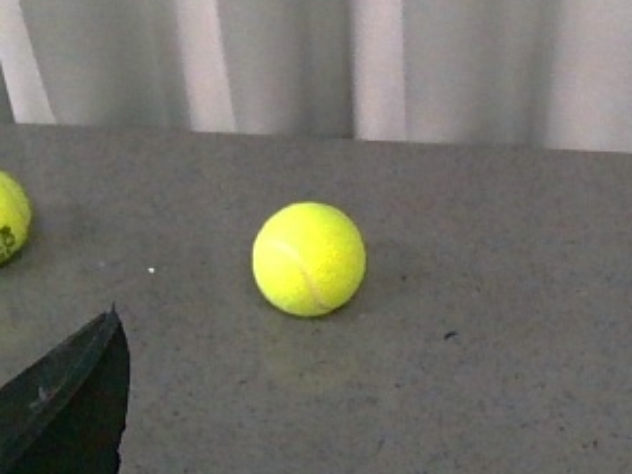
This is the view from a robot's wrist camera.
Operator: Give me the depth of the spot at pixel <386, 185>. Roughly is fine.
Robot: 0.66 m.
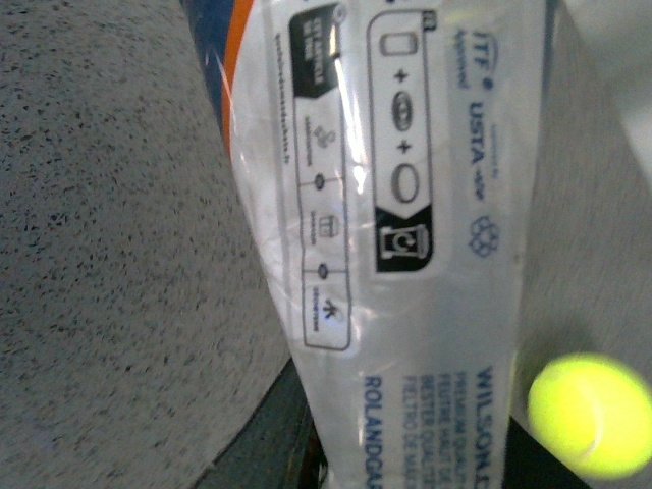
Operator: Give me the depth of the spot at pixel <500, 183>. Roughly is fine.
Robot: 0.06 m.
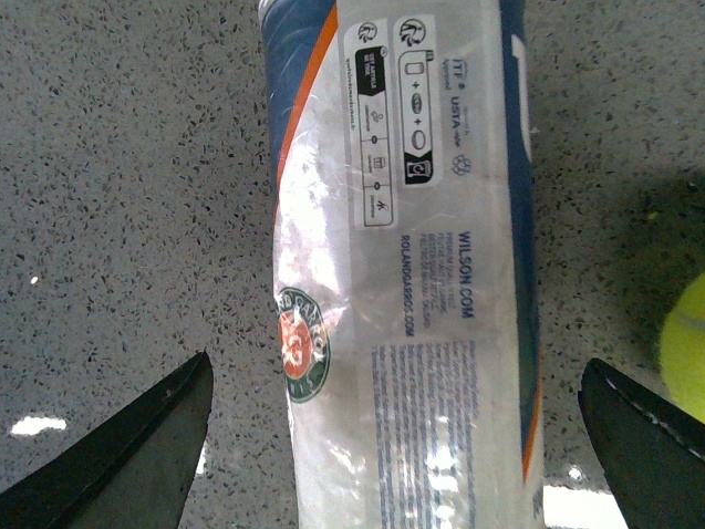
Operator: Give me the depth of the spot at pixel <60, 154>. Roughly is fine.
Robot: 0.19 m.
